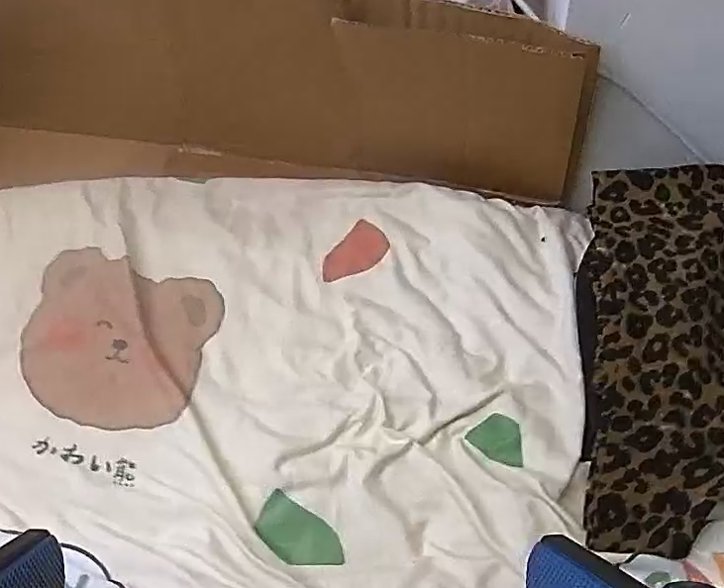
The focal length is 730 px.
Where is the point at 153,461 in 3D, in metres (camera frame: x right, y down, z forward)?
(-0.179, 0.143, 0.594)

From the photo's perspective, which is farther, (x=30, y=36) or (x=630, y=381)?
(x=30, y=36)

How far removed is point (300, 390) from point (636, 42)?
0.445 m

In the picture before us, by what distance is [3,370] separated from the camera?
0.651 m

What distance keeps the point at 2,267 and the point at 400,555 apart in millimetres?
517

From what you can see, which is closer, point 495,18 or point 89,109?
point 495,18

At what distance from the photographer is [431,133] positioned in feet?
2.463

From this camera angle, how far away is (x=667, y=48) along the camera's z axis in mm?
607

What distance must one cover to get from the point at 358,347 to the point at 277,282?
109 mm

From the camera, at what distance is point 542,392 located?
614mm

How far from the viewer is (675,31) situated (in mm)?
593

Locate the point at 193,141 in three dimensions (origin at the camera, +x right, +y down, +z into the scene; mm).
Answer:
(-202, -189, 858)

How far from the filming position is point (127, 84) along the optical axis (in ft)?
2.683

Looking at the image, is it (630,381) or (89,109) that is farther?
(89,109)

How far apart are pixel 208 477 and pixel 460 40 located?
1.467ft

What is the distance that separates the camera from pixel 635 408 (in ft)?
1.841

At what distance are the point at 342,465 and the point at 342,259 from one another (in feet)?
0.700

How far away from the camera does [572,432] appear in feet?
1.940

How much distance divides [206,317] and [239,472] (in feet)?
0.539

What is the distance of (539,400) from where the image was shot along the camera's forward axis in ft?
1.999

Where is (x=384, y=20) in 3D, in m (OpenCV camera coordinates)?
(0.024, -0.258, 0.651)
